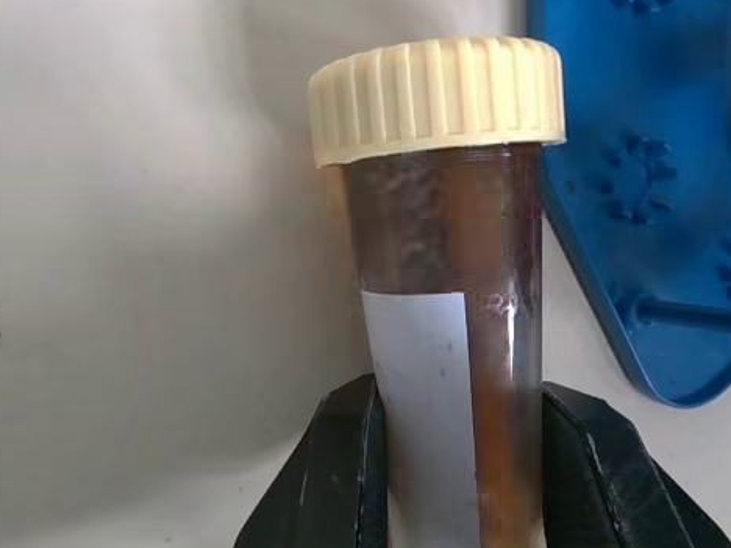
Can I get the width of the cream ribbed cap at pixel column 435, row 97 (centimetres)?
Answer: About 1.2 centimetres.
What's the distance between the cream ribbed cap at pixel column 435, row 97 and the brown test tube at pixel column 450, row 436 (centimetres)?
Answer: Roughly 4.2 centimetres.
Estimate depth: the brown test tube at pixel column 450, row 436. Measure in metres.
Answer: 0.082 metres from the camera.
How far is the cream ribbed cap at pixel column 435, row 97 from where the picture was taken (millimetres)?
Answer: Approximately 71 millimetres.
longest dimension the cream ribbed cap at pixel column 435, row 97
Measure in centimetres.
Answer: Roughly 3.2 centimetres.
